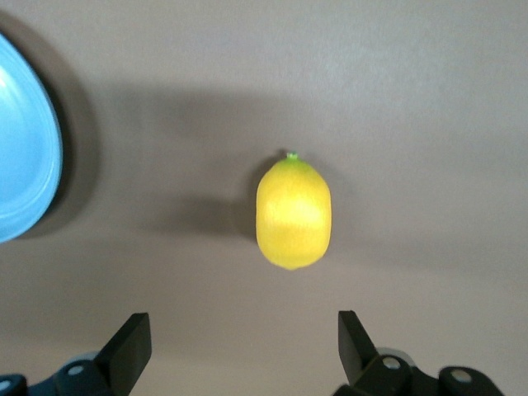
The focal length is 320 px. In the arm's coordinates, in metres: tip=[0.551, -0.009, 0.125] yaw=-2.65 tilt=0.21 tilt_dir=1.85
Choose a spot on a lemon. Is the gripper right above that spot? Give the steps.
Lemon: pixel (294, 205)
Where the gripper would land: (255, 243)
Offset right in the picture ≈ 0.028 m
Offset up in the picture ≈ 0.035 m
Picture right, in the arm's axes = (cos(yaw), sin(yaw)) = (cos(-2.65), sin(-2.65)) = (-0.882, -0.472)
Picture up, in the arm's axes = (-sin(yaw), cos(yaw)) = (0.472, -0.882)
Move = offset right × picture right + offset up × picture up = 0.028 × (-0.882, -0.472) + 0.035 × (0.472, -0.882) = (-0.008, -0.044) m
Target = tip + move = (0.551, -0.009) + (-0.008, -0.044) = (0.543, -0.053) m
Length of the move = √((-0.008)² + (-0.044)²) = 0.045 m
Lined up (within 0.02 m)? 0.045 ≥ 0.02, so no
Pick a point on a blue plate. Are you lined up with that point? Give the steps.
Blue plate: pixel (30, 131)
Where the gripper would land: (255, 243)
Offset right in the picture ≈ -0.185 m
Offset up in the picture ≈ 0.080 m
Picture right, in the arm's axes = (cos(yaw), sin(yaw)) = (cos(-2.65), sin(-2.65)) = (-0.882, -0.472)
Picture up, in the arm's axes = (-sin(yaw), cos(yaw)) = (0.472, -0.882)
Move = offset right × picture right + offset up × picture up = -0.185 × (-0.882, -0.472) + 0.080 × (0.472, -0.882) = (0.201, 0.017) m
Target = tip + move = (0.551, -0.009) + (0.201, 0.017) = (0.752, 0.008) m
Length of the move = √(0.201² + 0.017²) = 0.202 m
Lined up (within 0.02 m)? 0.202 ≥ 0.02, so no
